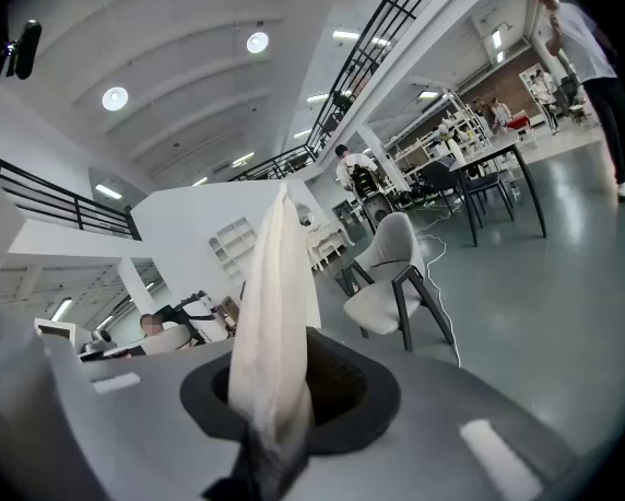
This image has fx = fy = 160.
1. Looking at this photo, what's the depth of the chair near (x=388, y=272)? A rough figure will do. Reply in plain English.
The depth is 1.0 m.
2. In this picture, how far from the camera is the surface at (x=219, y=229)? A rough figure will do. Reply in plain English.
It's about 3.1 m away.
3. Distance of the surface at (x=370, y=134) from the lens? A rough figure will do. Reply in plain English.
It's roughly 3.5 m from the lens.
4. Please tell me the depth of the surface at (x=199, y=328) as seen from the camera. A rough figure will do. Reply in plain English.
About 1.9 m.
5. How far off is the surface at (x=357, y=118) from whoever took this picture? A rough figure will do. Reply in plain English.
The surface at (x=357, y=118) sits about 3.4 m away.
